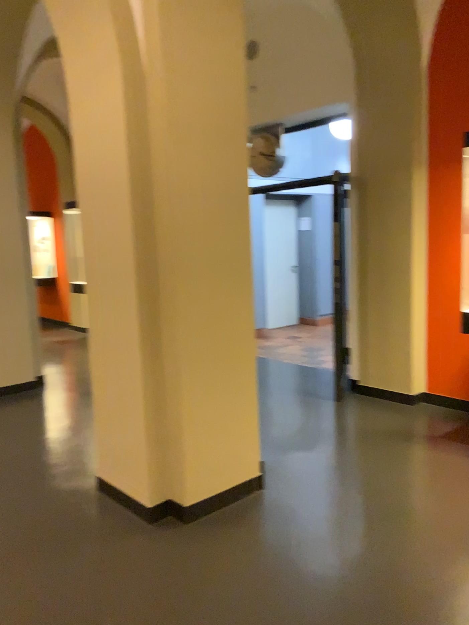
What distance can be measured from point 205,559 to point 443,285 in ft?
9.81

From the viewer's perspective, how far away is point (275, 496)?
9.90 ft

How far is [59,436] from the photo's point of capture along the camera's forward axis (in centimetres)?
406

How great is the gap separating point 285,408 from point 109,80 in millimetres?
2950

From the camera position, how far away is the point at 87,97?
108 inches

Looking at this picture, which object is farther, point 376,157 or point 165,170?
point 376,157

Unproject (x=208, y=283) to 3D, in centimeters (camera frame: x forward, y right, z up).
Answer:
(275, -14, 15)

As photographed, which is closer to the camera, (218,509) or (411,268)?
(218,509)

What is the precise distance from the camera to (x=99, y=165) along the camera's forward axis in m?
2.79

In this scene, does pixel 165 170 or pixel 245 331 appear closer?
pixel 165 170

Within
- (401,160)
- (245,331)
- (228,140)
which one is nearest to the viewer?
(228,140)

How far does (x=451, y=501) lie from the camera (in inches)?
113

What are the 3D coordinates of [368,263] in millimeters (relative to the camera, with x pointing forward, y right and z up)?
(4701, 1178, 433)

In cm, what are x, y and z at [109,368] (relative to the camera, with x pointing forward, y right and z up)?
(302, -70, -32)

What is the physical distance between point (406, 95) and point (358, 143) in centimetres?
53

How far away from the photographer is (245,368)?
2.98 metres

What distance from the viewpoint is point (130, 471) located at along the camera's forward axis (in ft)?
9.74

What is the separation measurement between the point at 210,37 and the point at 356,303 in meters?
2.76

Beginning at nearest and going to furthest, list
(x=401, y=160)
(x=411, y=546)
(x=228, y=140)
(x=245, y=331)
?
(x=411, y=546)
(x=228, y=140)
(x=245, y=331)
(x=401, y=160)

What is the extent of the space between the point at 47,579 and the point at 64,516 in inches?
21.3

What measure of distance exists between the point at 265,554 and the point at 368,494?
799 millimetres

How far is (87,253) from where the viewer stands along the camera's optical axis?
3067 millimetres

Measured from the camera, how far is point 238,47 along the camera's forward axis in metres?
2.75
